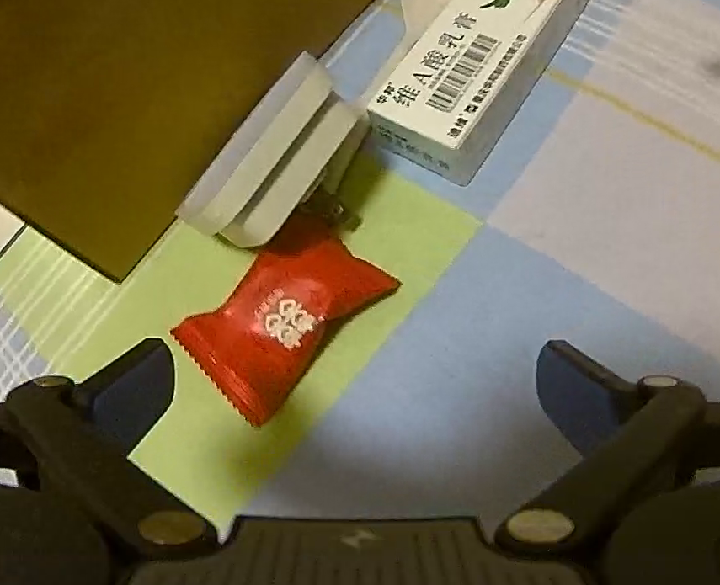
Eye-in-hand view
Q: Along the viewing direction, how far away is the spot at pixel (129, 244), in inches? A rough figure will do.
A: About 9 in
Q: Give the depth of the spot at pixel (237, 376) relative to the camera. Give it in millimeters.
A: About 205 mm
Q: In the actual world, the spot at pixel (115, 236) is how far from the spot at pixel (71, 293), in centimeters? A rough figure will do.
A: About 4 cm
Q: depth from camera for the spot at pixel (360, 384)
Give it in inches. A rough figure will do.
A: About 8 in
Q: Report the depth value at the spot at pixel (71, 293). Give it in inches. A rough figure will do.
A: About 10 in
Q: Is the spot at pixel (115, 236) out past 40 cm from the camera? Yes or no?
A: No
